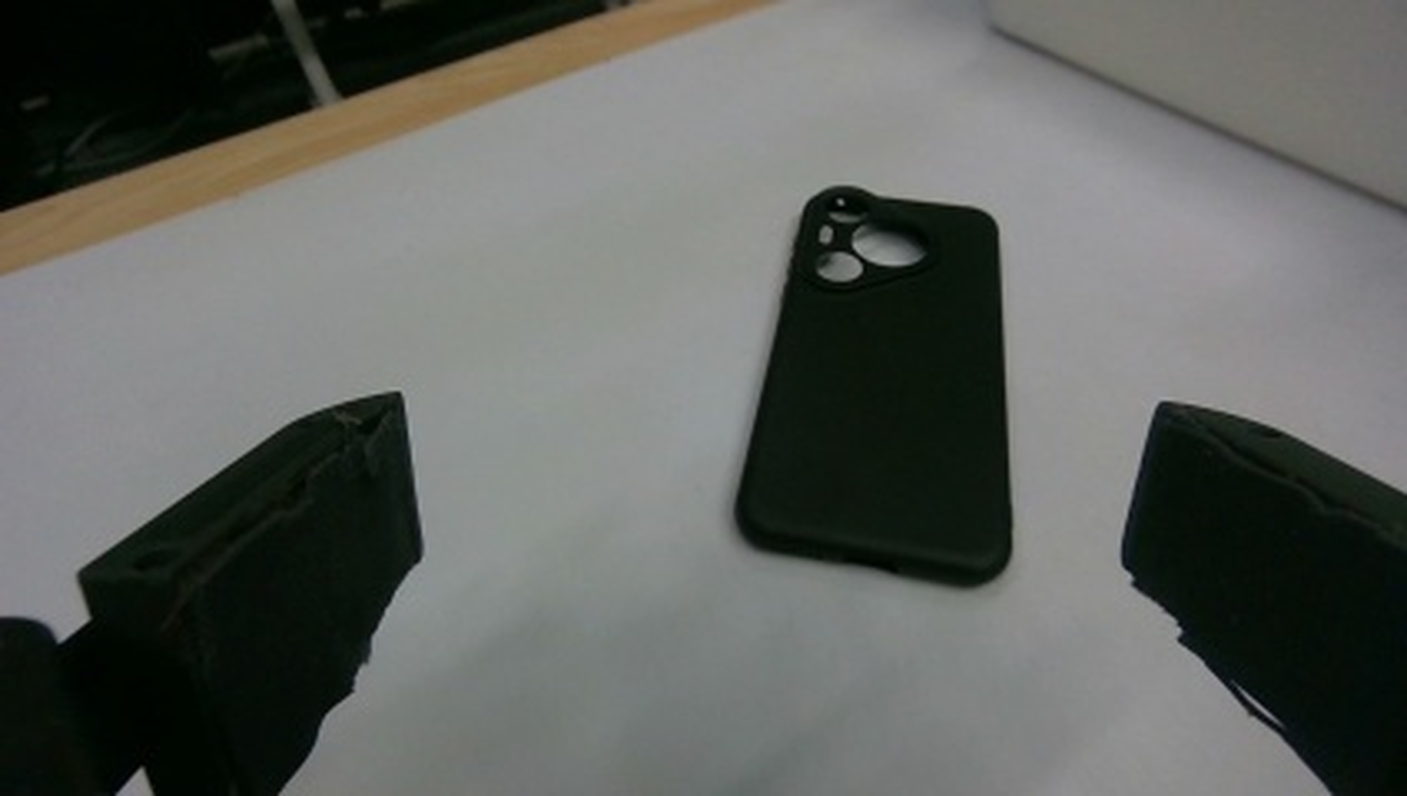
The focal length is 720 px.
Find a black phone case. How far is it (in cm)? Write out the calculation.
Pixel: (877, 482)
Edge pixels: (771, 362), (1003, 402)
Apparent size = sqrt((1003 - 771)^2 + (402 - 362)^2) = 235 px
True size: about 7.4 cm
Distance = focal length * true size / apparent size = 720 * 7.4 / 235 = 22.7 cm
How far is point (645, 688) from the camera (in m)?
0.185
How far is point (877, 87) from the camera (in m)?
0.369
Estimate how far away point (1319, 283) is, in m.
0.269
